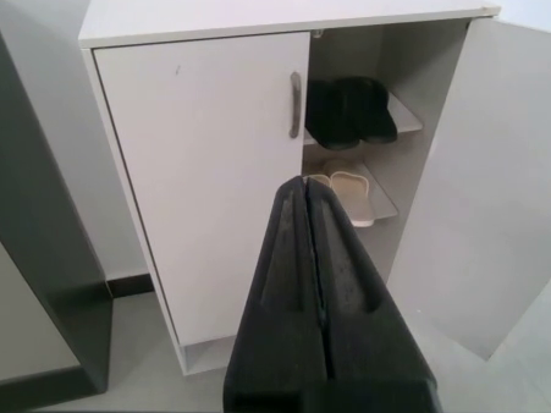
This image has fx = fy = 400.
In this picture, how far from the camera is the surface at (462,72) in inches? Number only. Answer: 23
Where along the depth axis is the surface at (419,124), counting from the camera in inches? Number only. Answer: 27
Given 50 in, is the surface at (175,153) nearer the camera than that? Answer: Yep.
